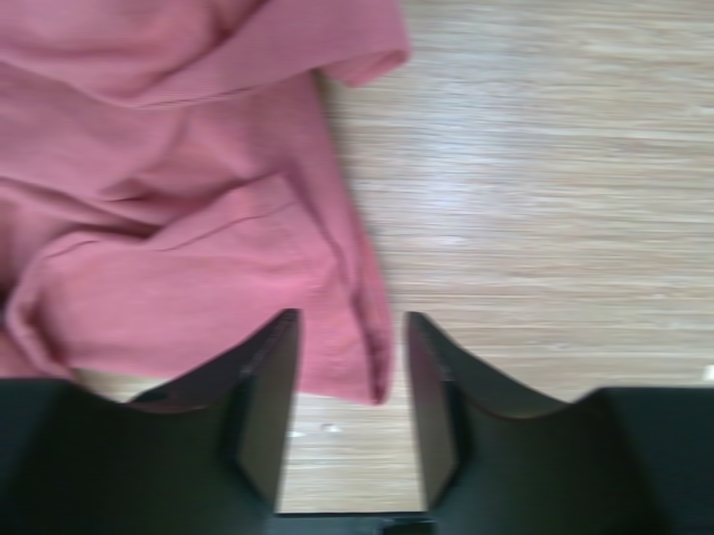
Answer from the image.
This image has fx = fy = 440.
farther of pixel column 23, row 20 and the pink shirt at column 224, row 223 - the pink shirt at column 224, row 223
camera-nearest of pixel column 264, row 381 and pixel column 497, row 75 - pixel column 264, row 381
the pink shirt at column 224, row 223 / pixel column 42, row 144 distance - 7.0 cm
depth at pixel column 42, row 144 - 15.9 cm
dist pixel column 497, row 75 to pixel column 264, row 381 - 15.4 cm
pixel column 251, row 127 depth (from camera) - 16.5 cm
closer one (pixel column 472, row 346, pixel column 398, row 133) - pixel column 398, row 133
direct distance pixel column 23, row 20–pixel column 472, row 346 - 24.0 cm
